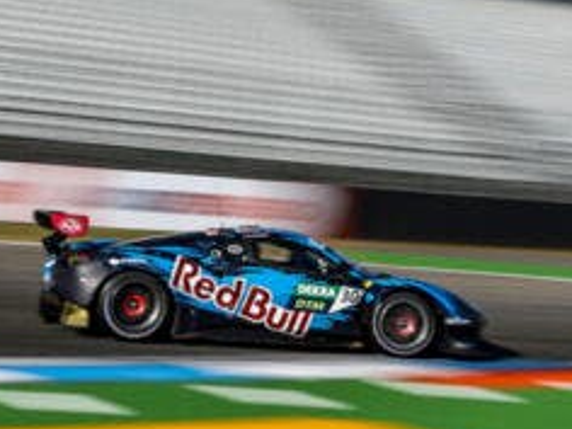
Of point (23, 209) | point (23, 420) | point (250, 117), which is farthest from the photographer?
point (250, 117)

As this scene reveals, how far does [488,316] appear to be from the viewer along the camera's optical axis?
49.6ft

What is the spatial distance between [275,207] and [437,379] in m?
10.6

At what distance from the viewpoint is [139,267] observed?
11.6 meters

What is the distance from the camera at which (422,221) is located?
2274cm

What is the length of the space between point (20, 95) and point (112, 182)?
315 centimetres

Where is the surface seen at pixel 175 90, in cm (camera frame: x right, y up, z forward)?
(-153, 172, 2500)

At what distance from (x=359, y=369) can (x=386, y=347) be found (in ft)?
2.25

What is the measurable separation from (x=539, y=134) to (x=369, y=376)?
708 inches

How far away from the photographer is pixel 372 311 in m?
11.7

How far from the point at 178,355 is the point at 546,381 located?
7.54ft

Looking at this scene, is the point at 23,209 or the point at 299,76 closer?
the point at 23,209

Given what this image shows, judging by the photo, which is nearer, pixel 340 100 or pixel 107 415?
pixel 107 415

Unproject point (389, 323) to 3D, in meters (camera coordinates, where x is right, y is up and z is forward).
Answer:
(0.68, -0.71, 11.78)

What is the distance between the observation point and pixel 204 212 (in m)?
20.9

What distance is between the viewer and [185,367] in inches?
419

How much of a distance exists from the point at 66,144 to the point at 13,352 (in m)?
10.5

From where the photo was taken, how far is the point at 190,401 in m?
9.50

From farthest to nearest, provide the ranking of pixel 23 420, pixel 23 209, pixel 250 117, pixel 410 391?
pixel 250 117 → pixel 23 209 → pixel 410 391 → pixel 23 420

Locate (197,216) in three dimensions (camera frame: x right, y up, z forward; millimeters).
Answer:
(-1022, -24, 20883)

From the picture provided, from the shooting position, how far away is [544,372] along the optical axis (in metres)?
11.7

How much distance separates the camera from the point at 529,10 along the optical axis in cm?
3395
